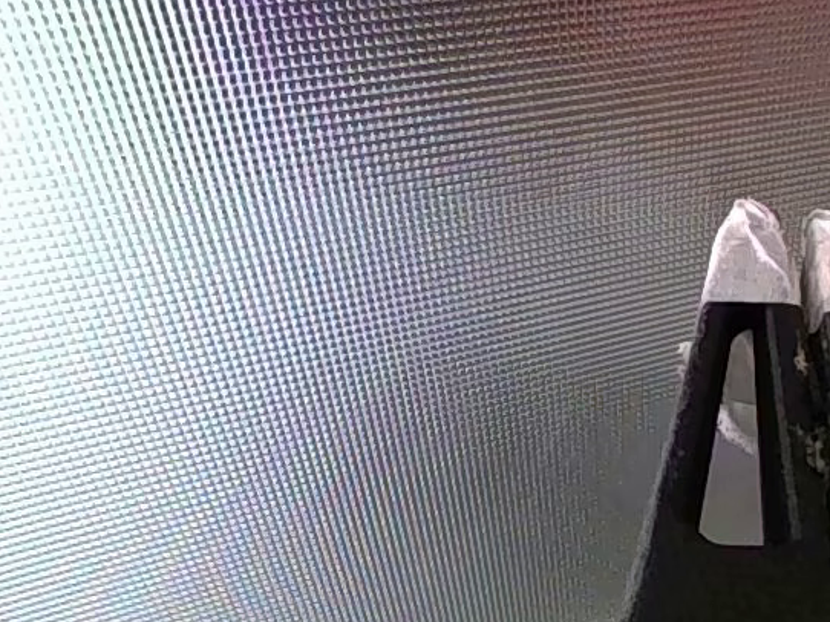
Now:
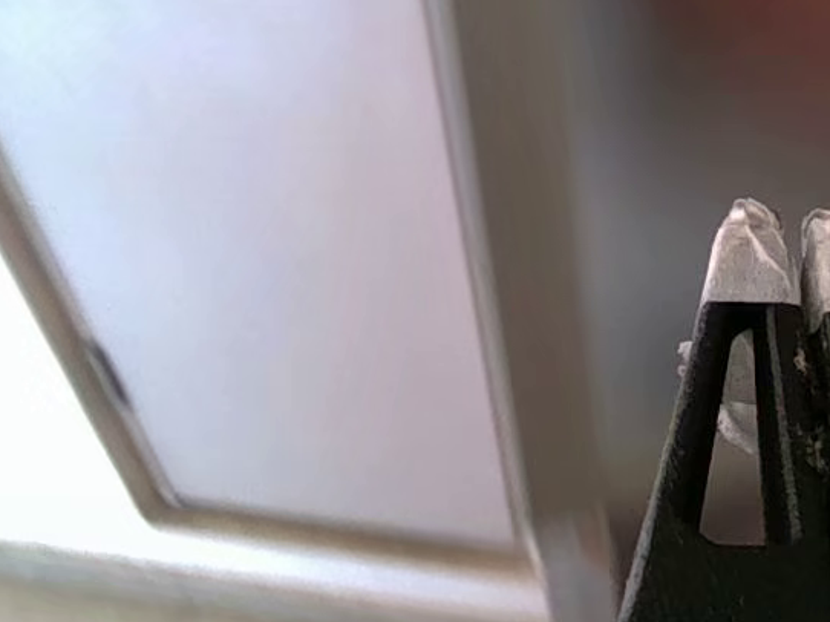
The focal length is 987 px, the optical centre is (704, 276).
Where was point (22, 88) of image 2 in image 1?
out of view
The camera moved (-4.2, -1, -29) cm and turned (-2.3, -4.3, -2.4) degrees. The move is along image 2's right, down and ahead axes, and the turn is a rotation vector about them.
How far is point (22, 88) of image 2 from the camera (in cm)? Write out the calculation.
Same point in image 1: out of view, so can't triangulate
Depth ≈ 95.8 cm
